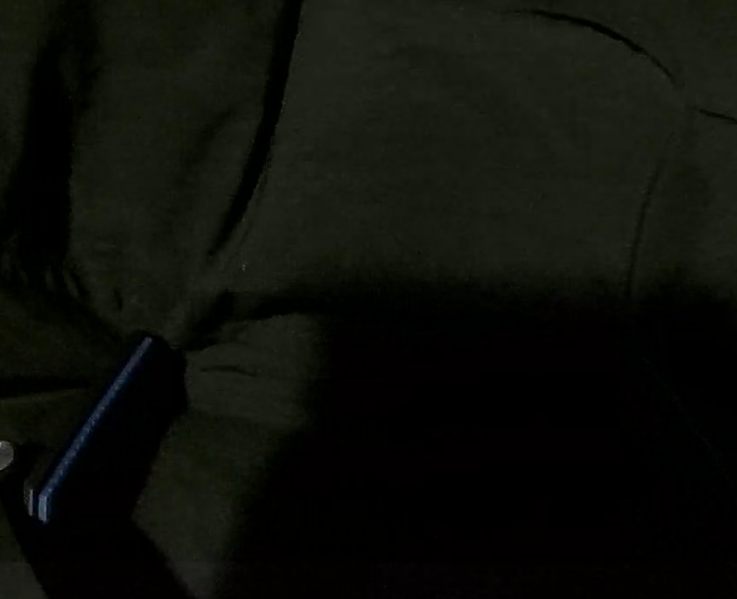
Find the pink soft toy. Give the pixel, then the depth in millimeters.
I don't see any pink soft toy in this image.
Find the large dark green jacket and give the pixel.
(440, 122)
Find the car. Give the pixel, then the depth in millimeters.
No car in view, so I can't say.
